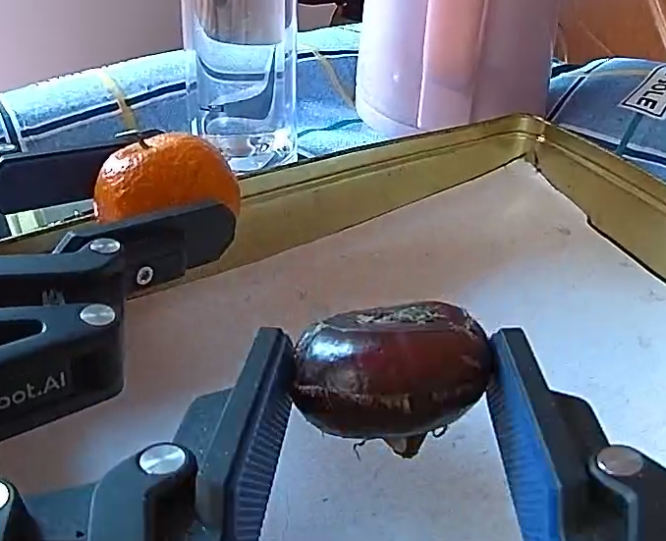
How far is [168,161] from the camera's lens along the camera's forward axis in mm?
172

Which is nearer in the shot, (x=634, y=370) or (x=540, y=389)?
(x=540, y=389)

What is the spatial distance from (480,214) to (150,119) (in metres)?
0.221

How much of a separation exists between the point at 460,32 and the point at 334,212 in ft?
0.359

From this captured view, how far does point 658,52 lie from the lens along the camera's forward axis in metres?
1.028

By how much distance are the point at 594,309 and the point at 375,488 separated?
12.7 centimetres

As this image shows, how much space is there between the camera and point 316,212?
0.874 ft

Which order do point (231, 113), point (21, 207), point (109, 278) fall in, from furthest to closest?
point (231, 113)
point (21, 207)
point (109, 278)

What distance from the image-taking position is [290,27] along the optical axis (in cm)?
30.5

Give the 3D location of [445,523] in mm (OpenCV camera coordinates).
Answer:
(32, 76, 167)

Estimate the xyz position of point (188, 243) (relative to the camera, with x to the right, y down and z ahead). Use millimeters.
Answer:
(-39, -7, 160)

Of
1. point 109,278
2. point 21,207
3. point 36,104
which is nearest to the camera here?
point 109,278

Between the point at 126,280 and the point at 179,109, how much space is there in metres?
0.271

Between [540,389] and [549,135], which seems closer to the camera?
[540,389]

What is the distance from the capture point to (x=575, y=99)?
1.322 feet

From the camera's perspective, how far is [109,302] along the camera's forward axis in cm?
12.7

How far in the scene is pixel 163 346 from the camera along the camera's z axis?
0.224 m

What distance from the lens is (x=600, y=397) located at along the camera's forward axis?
20.4cm

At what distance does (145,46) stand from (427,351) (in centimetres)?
193.7

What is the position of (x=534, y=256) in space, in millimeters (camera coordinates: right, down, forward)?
(93, -5, 268)

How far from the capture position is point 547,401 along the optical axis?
0.092 m

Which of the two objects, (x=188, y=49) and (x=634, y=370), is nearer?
(x=634, y=370)

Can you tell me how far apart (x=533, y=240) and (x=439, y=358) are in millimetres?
190
